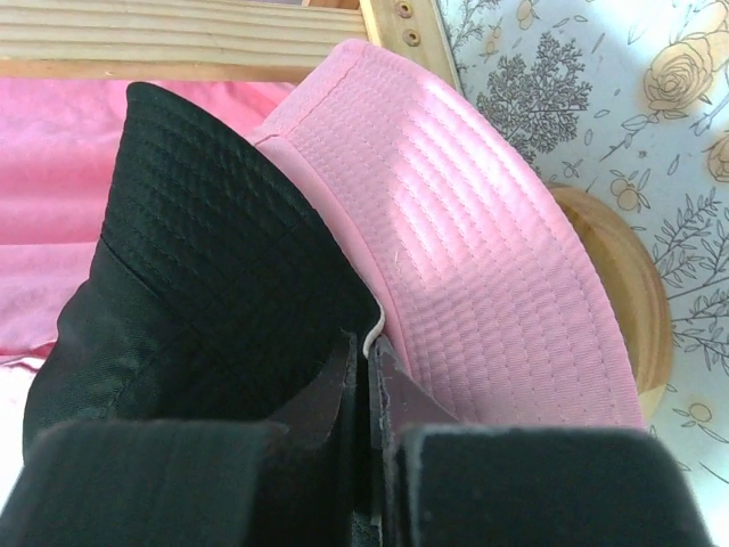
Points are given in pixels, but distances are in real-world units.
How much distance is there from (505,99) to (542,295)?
17.7 cm

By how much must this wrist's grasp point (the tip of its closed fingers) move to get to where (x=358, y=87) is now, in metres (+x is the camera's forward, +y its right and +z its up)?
(0.001, -0.003, 0.083)

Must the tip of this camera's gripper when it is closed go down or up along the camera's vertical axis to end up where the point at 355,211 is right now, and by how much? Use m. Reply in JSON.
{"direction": "up", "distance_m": 0.040}

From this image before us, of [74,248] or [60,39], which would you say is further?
[74,248]

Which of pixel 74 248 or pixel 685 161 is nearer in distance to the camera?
pixel 685 161

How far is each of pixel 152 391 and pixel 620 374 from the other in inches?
5.14

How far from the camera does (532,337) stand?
5.07 inches

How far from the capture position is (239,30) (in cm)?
26.4

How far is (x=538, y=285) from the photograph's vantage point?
0.129 m

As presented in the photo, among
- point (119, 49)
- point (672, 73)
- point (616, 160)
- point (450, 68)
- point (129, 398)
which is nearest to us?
point (129, 398)

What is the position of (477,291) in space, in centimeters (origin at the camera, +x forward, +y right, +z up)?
(13.2, 3.2, -0.4)

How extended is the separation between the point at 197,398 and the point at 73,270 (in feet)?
0.762

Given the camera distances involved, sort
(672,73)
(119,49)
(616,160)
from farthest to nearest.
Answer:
(119,49) → (616,160) → (672,73)

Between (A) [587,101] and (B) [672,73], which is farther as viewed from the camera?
(A) [587,101]

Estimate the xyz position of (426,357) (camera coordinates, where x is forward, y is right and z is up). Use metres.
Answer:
(0.134, 0.017, -0.024)

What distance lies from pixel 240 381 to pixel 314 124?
0.087 metres

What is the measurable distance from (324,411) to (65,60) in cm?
24.7

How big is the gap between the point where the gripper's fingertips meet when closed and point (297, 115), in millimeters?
80

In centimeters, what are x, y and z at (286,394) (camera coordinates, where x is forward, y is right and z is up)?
(13.1, -2.4, -3.4)

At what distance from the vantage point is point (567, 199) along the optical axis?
0.214 m

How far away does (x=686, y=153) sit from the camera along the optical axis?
0.178m

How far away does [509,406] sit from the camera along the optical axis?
5.09 inches

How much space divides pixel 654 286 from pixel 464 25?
0.201 m

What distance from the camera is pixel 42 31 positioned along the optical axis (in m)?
0.222

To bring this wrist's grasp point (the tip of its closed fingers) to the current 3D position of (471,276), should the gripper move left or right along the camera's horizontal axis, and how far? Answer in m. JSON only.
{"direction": "right", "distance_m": 0.031}

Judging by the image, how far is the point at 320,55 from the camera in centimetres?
28.1

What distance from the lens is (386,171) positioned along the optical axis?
0.464 feet
